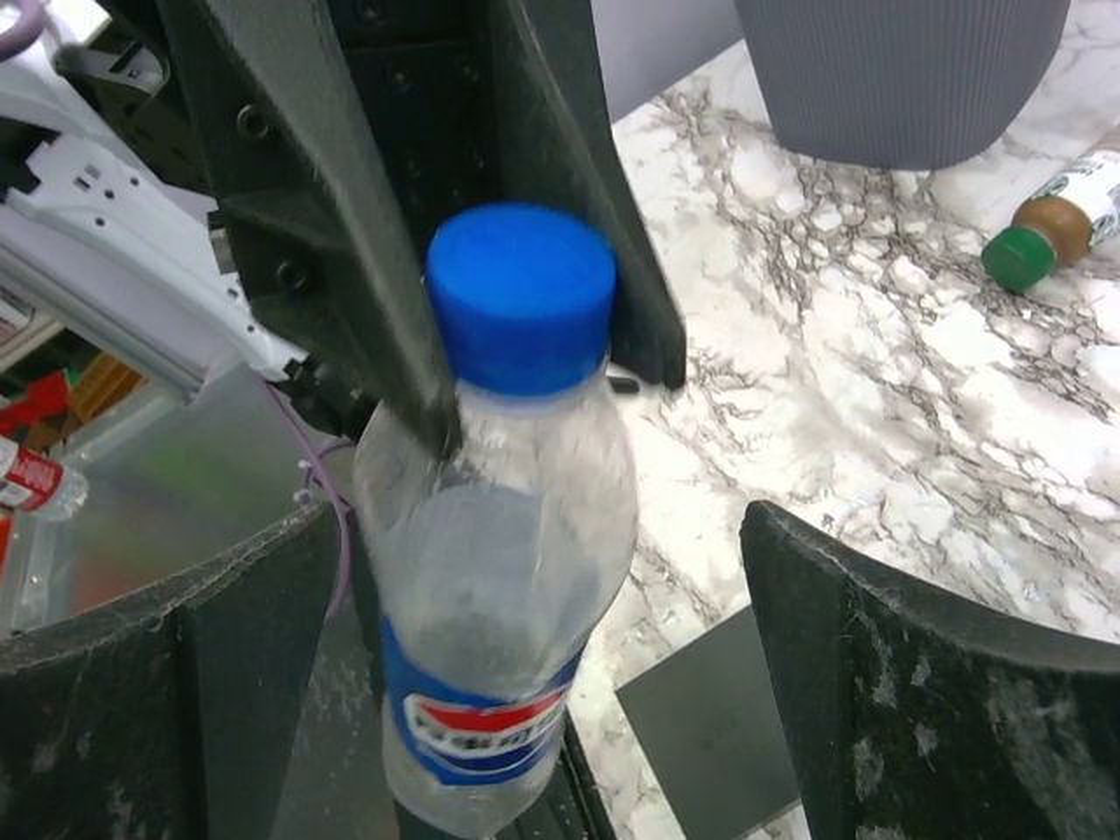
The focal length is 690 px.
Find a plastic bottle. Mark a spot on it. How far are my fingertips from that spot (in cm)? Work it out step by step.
Where the fingertips would meet: at (538, 515), depth ≈ 14.9 cm
Plastic bottle: at (41, 489), depth ≈ 77.6 cm
Forward = object depth - fingertip depth = 77.6 - 14.9 = 62.7 cm
Right of the fingertips ≈ -59.5 cm
Down from the fingertips ≈ 5.4 cm
Straight-line distance = √(forward² + right² + down²) = √(62.7² + (-59.5)² + 5.4²) = 86.6 cm
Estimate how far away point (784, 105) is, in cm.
58.2
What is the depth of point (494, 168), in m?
0.157
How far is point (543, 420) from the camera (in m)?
0.105
